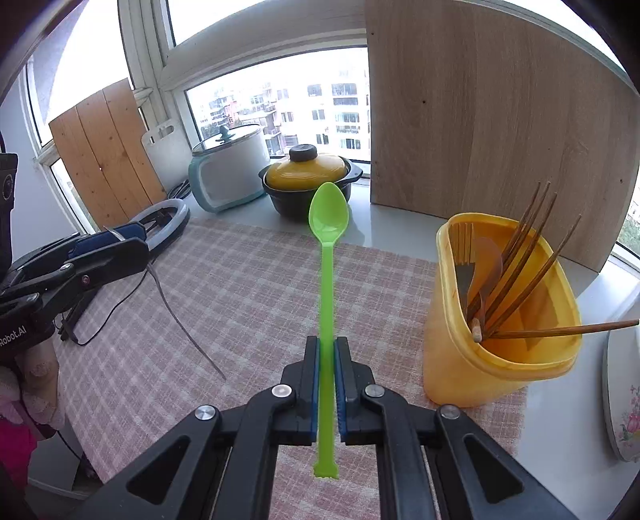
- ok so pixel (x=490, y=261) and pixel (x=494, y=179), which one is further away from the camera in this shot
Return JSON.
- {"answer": "pixel (x=494, y=179)"}
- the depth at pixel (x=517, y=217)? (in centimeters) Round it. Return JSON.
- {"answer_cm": 33}
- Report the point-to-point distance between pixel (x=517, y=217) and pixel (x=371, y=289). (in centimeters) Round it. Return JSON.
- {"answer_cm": 31}
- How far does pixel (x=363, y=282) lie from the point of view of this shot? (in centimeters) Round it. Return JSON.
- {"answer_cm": 33}
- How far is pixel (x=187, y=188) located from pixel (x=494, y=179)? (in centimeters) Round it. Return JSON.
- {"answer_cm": 80}
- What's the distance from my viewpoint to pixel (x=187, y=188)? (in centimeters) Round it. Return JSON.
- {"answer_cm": 65}
